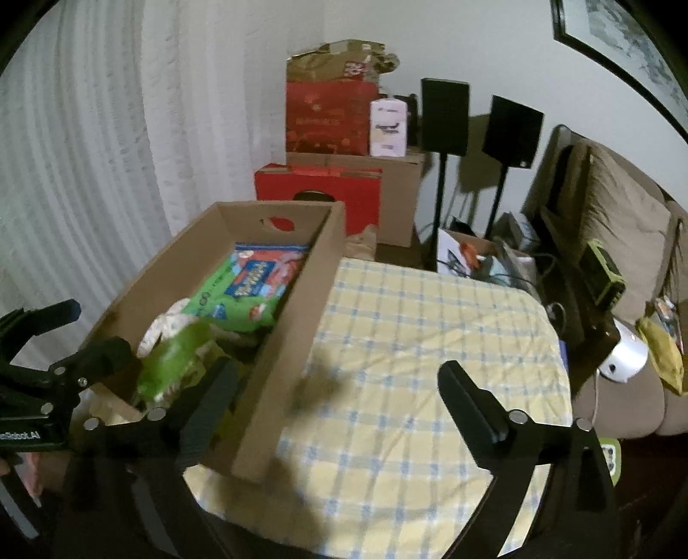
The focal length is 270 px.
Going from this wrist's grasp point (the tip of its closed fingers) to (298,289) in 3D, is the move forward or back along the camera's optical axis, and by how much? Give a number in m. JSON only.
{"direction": "forward", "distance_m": 0.111}

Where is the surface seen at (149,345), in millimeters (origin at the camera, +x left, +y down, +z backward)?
(236, 75, -266)

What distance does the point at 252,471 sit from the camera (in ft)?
0.515

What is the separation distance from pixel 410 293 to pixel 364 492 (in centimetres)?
27.1

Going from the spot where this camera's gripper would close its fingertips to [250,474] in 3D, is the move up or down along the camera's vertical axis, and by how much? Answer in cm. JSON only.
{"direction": "down", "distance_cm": 10.5}

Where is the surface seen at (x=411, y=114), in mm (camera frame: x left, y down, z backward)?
(-259, -598, -759)

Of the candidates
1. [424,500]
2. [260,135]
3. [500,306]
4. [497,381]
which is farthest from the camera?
[260,135]

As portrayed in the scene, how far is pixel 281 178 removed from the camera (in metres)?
0.612

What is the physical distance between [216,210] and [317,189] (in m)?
0.278

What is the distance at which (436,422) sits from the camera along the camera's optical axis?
0.754 ft

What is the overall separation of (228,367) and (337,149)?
667 millimetres

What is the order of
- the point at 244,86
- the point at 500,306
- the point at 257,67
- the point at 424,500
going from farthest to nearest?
the point at 257,67
the point at 244,86
the point at 500,306
the point at 424,500

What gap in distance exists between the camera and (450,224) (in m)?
0.961

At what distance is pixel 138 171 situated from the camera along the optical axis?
1.027ft

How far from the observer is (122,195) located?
31.8 cm

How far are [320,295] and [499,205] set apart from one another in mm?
995

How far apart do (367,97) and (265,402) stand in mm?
679

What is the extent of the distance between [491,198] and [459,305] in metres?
0.831

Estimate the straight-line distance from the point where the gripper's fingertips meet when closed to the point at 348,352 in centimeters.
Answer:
17.6

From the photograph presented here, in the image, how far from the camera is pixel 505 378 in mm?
258

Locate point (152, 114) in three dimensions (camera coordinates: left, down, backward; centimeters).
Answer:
(27.8, -25.7, -26.1)

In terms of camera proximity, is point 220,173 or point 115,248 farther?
point 220,173

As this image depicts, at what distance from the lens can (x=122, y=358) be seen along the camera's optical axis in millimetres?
104

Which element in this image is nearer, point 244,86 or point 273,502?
point 273,502

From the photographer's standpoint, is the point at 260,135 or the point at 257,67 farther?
the point at 260,135

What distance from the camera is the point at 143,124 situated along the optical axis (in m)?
0.271

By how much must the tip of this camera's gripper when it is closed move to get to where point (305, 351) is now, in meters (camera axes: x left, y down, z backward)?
(0.036, 0.034, -0.144)
